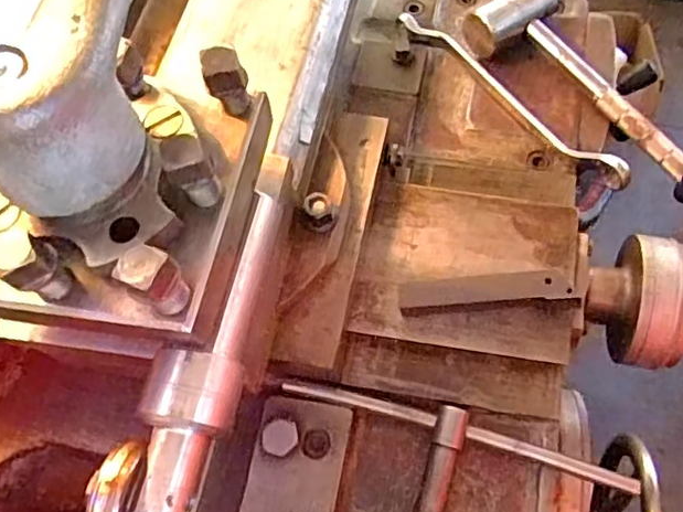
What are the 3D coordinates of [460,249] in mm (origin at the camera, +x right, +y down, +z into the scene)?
(87, -4, 459)

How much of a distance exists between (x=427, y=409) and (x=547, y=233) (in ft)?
0.500

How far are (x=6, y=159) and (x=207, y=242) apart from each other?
0.086 meters

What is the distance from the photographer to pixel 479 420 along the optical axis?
423 millimetres

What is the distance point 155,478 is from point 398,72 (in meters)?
0.379

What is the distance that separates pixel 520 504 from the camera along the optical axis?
1.338 feet

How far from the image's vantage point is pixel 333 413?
442 millimetres

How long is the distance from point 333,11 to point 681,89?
929mm

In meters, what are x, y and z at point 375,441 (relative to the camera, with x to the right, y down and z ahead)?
(0.024, 0.125, 0.436)

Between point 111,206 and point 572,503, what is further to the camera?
point 572,503

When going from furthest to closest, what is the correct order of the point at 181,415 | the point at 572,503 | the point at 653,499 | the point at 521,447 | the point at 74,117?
the point at 653,499 > the point at 572,503 > the point at 521,447 > the point at 181,415 > the point at 74,117

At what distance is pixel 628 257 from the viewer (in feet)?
1.459

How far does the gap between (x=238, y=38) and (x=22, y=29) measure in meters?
0.213

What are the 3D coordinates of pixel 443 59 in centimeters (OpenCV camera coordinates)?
(8.7, -16.9, 54.0)

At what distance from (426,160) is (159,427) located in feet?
0.980

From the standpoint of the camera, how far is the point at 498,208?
466mm

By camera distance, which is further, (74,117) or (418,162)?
(418,162)

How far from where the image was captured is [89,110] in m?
0.256

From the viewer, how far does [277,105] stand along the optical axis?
0.426 meters

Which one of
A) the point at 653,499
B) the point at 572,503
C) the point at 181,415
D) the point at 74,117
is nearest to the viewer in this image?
the point at 74,117

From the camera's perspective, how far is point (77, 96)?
25.1 centimetres

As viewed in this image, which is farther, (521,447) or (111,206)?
(521,447)

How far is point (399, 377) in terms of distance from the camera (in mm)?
446
